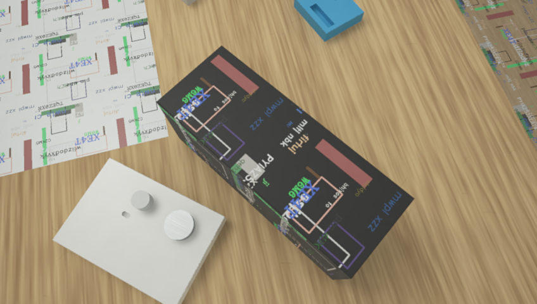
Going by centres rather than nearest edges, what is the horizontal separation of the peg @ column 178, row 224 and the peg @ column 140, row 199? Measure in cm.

4.7

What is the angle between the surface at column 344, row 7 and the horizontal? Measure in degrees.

0

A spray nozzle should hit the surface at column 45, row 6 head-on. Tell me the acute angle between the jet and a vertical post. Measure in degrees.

0

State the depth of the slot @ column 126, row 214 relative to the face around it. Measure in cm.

0.4

